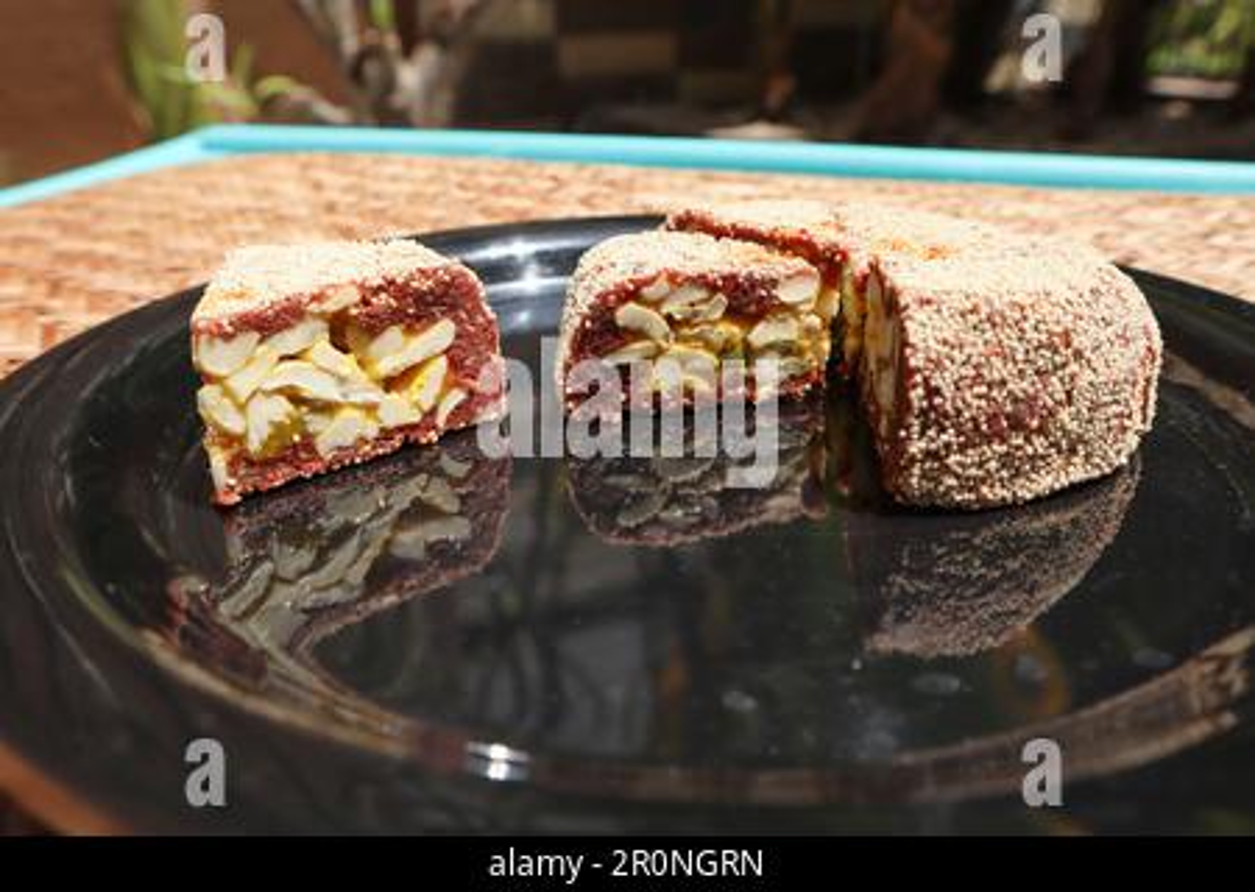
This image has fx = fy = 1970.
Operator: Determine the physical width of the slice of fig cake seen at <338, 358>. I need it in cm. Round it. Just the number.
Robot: 5
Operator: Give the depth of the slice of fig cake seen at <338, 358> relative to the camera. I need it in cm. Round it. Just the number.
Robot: 35
